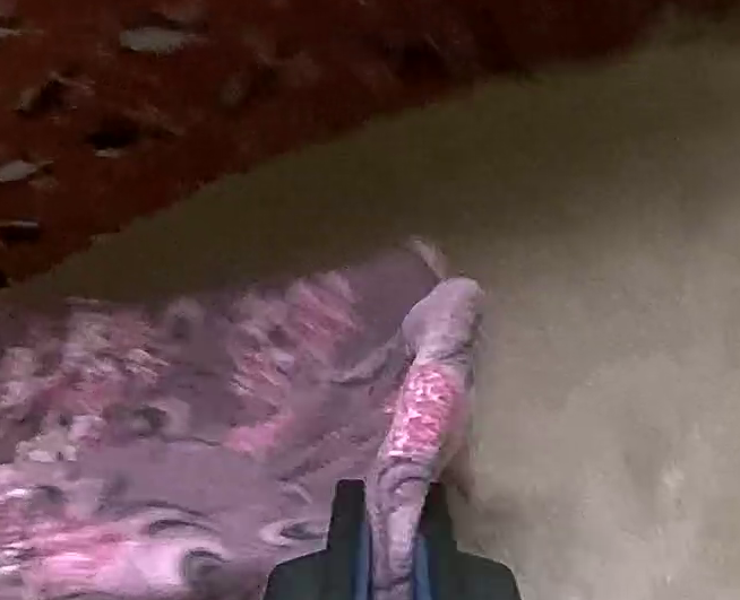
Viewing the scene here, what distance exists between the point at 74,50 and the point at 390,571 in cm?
32.7

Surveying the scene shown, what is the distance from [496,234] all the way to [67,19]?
25.4 cm

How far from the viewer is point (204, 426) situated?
18.9 centimetres

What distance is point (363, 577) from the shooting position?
0.317 ft

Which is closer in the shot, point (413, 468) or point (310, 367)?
point (413, 468)

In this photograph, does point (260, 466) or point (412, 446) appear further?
point (260, 466)

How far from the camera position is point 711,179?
18.9 centimetres

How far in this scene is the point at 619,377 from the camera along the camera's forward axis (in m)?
0.165

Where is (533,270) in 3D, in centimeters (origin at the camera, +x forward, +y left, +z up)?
(20.0, -4.8, 0.9)

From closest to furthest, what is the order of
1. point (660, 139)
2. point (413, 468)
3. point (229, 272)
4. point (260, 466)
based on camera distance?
point (413, 468)
point (260, 466)
point (660, 139)
point (229, 272)

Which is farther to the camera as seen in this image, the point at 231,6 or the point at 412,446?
the point at 231,6

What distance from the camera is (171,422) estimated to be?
7.72 inches

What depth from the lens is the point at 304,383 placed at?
185 mm

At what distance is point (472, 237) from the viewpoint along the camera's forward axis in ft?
0.723

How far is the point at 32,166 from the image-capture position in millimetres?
391

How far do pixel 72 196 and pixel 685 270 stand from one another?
0.363 m

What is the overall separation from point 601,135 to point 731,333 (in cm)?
9.2

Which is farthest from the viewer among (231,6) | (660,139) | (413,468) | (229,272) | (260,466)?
(231,6)

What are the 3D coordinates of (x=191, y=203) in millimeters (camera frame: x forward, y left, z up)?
(323, 85, 46)

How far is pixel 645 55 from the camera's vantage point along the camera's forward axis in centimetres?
23.5

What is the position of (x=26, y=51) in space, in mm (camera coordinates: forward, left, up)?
(332, 188, 137)

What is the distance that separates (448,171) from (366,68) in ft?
0.370

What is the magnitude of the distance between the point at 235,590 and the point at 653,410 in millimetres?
104
